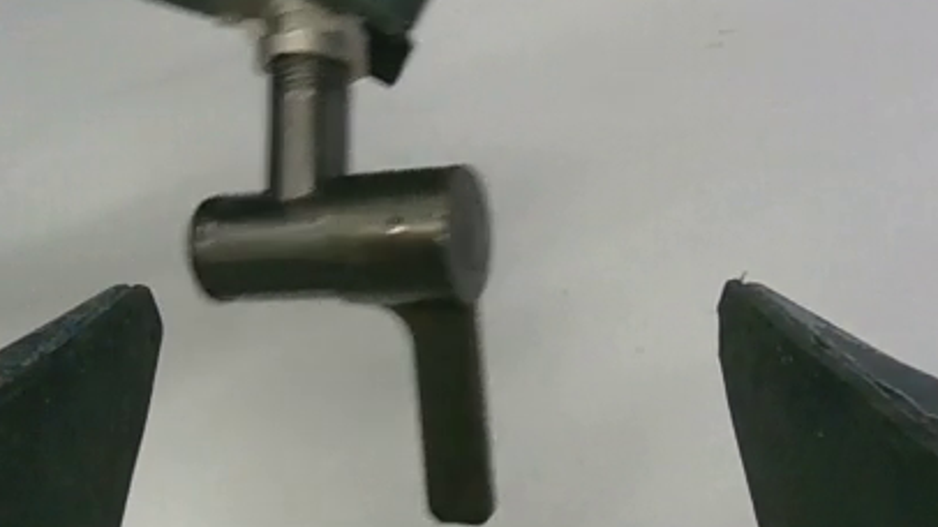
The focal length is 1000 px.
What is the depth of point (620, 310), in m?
0.464
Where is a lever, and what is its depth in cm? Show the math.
Position in the image: (373, 239)
Edge pixels: (190, 244), (488, 239)
Apparent span = sqrt((488 - 190)**2 + (244 - 239)**2) = 298 px
Real span ~ 6.5 cm
Depth = focal length * real span / apparent span = 1000 * 6.5 / 298 = 21.8 cm
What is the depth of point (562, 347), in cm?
44.9
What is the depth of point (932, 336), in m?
0.465
